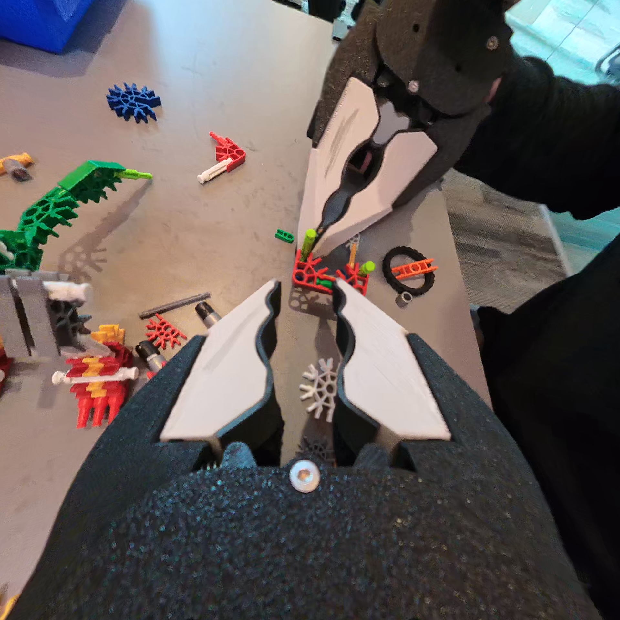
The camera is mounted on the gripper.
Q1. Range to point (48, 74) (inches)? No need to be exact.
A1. I'd say 8 inches.

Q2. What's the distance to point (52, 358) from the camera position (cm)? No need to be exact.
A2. Roughly 14 centimetres from the viewpoint.

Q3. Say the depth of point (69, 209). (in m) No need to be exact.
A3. Around 0.13 metres.

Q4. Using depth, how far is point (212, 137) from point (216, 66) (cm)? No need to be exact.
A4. I'd say 10 centimetres.

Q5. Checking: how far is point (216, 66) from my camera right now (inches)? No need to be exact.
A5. 10 inches or so.

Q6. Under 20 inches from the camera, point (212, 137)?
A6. yes

